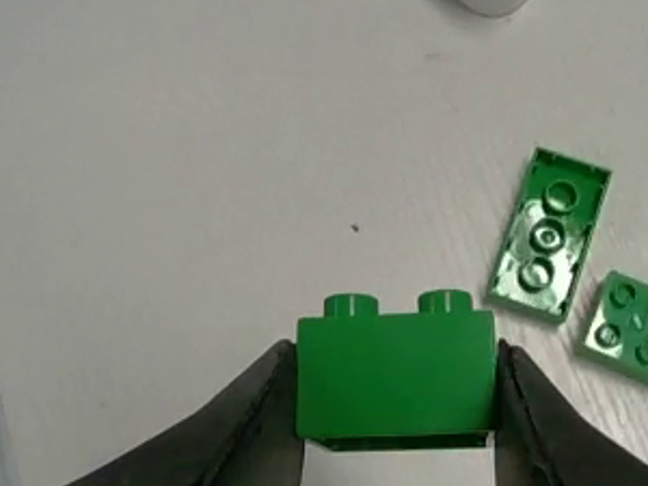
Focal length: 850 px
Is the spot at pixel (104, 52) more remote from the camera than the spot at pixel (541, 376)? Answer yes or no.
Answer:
yes
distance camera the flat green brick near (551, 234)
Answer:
322 mm.
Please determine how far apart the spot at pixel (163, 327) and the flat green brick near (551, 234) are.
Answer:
About 155 mm, straight-line.
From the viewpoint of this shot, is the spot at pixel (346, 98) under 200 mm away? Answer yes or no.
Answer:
no
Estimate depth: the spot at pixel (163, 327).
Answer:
About 339 mm from the camera.
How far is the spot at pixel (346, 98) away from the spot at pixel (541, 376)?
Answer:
Around 246 mm, point to point.
